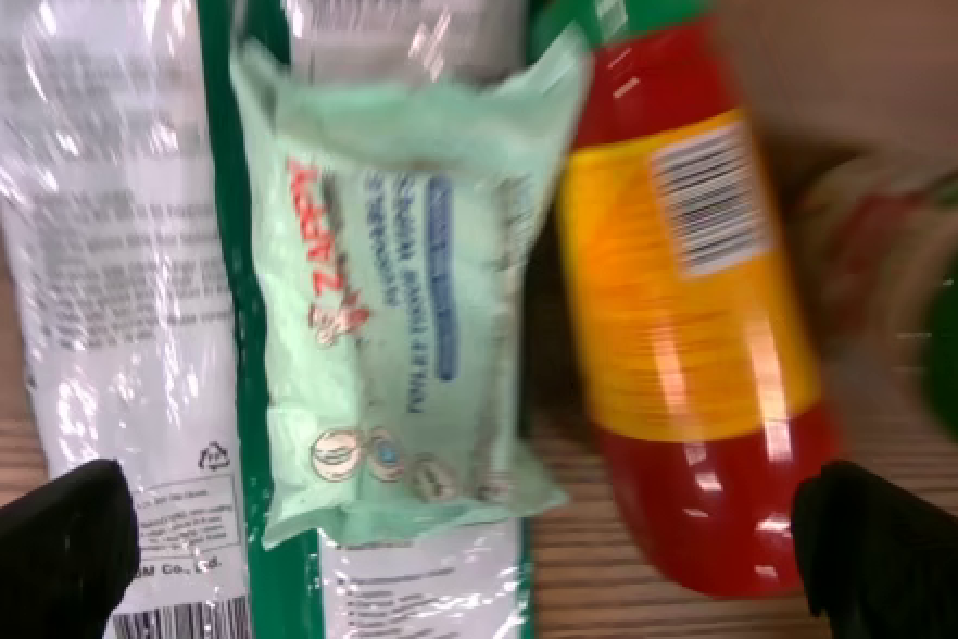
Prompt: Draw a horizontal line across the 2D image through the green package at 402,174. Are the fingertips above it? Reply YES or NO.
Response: NO.

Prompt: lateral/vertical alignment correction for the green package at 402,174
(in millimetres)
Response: Roughly 14 millimetres left and 24 millimetres up.

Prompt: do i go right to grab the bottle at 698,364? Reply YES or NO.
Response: YES

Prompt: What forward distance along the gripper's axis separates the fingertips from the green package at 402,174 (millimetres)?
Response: Approx. 62 millimetres.

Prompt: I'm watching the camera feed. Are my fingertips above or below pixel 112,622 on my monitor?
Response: In the photo, the fingertips are above pixel 112,622.

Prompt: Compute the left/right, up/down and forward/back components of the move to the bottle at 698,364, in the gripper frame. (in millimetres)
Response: Shift 51 millimetres right, 22 millimetres down and 62 millimetres forward.

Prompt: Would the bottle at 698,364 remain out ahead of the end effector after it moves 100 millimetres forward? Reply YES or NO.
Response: NO

